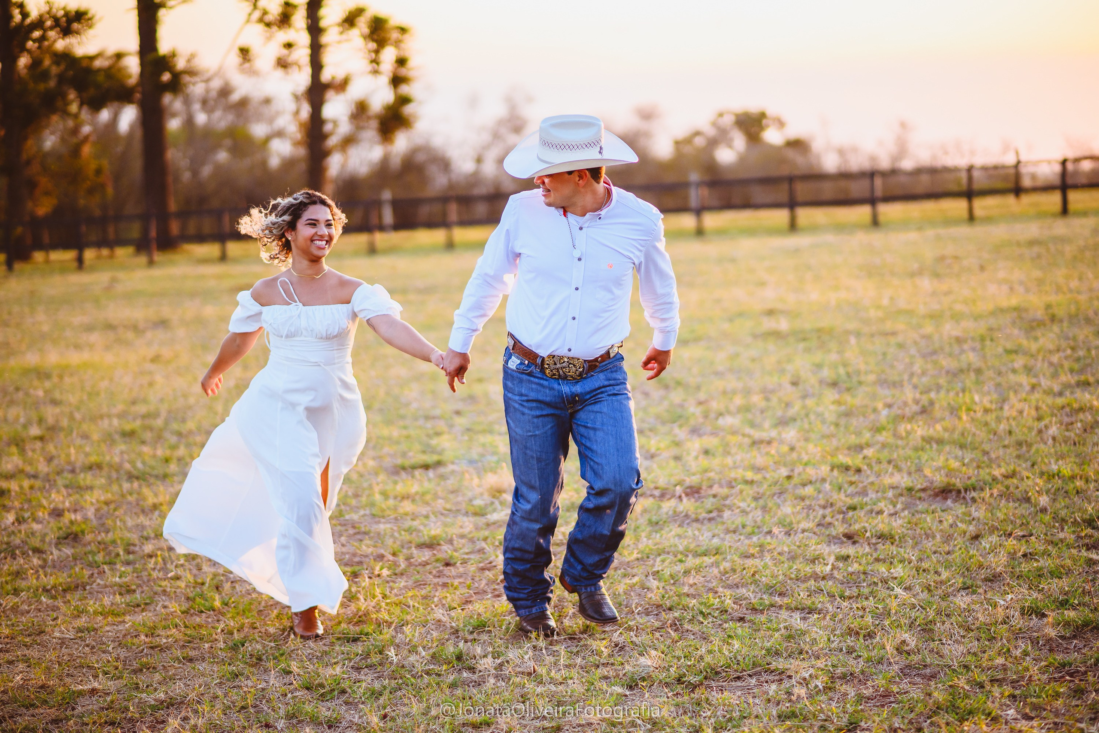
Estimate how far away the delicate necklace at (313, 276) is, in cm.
883.0
